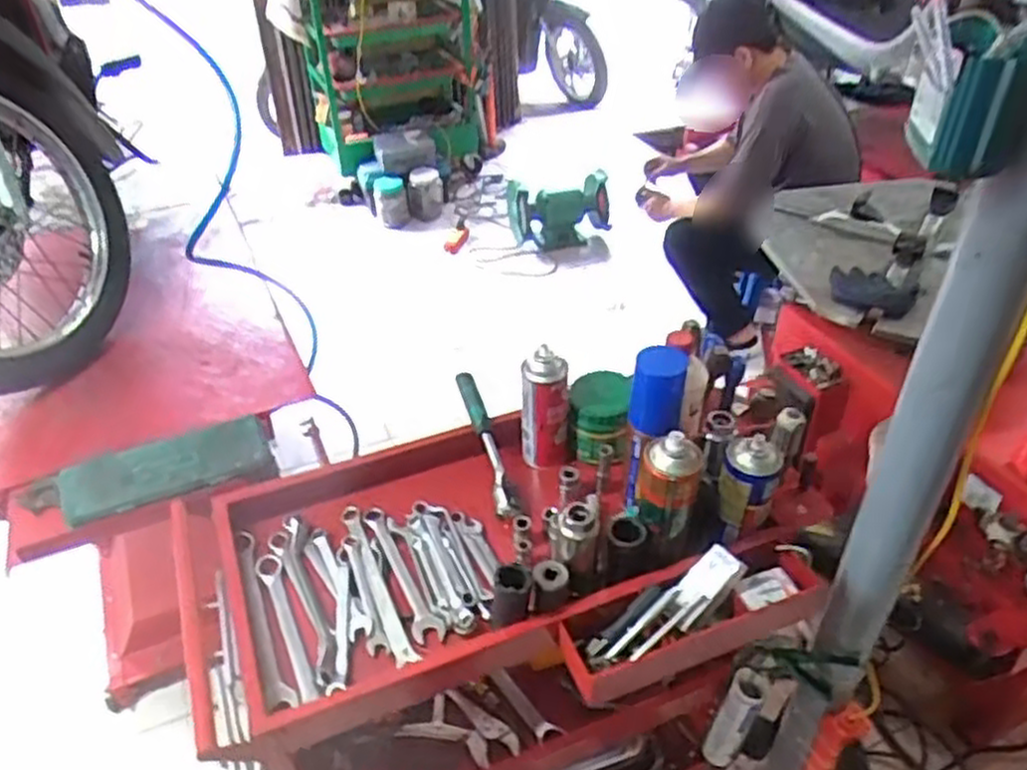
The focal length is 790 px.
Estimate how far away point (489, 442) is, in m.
1.088
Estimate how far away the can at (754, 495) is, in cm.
95.6
